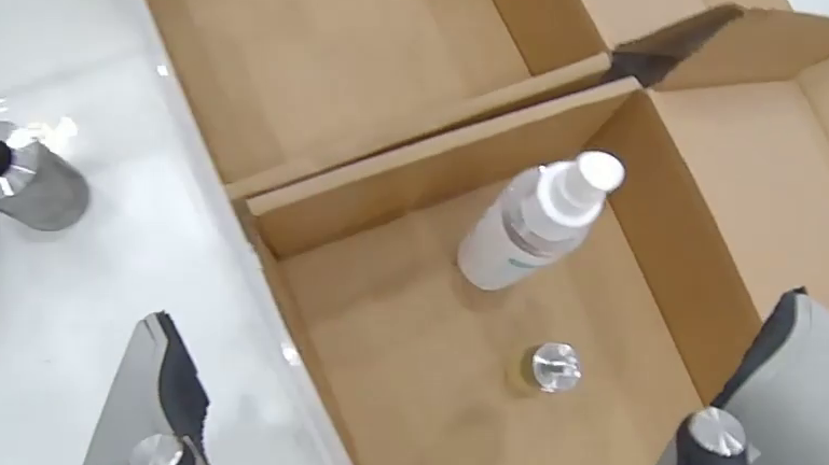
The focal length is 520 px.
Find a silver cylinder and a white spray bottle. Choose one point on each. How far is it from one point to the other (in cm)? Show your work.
Silver cylinder: pixel (18, 175), depth ≈ 22.0 cm
White spray bottle: pixel (530, 224), depth ≈ 20.4 cm
Gap in the image plane ≈ 22.2 cm
Depth gap = 22.0 - 20.4 = 1.6 cm
Distance = √(gap in the image plane² + depth gap²) = √(22.2² + 1.6²) = 22.3 cm
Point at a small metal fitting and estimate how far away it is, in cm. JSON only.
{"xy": [552, 369], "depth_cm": 25.2}
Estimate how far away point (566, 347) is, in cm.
25.6
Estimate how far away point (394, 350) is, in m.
0.284
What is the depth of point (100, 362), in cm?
25.8
